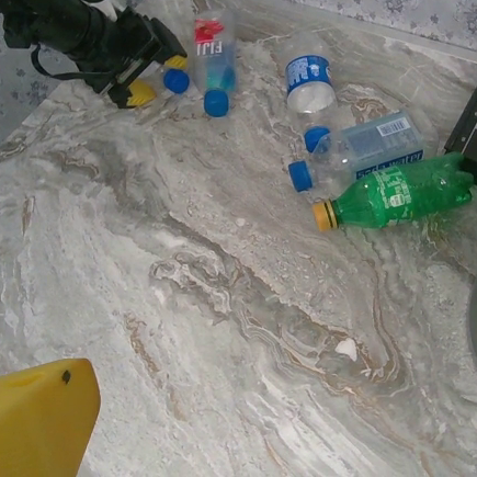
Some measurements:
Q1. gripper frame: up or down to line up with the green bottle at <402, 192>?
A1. Down.

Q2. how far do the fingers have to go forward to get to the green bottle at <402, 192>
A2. 31.5 centimetres.

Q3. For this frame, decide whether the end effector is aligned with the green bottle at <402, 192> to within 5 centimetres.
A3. No.

